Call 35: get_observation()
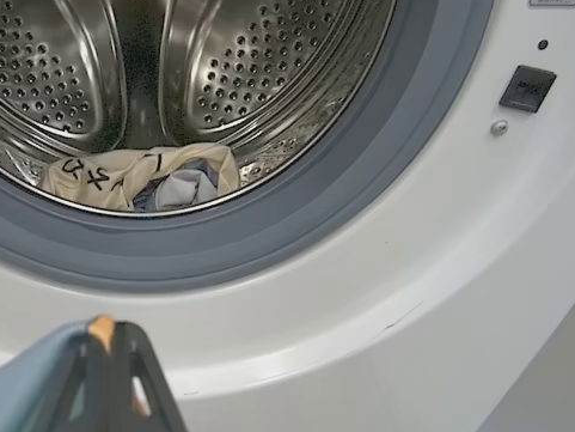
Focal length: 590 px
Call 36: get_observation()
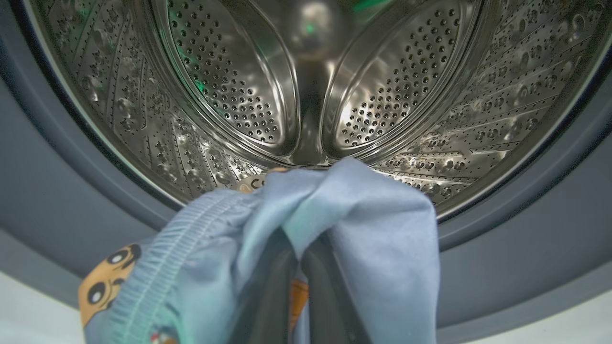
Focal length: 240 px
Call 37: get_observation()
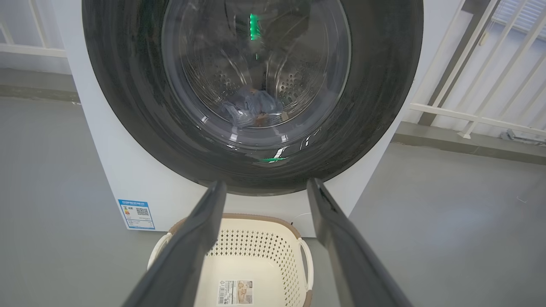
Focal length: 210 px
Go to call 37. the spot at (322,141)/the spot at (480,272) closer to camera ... the spot at (322,141)
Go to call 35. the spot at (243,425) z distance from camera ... 40.4 cm
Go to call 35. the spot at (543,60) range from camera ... 33.3 cm
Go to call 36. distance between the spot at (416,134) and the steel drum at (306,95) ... 21.0 cm
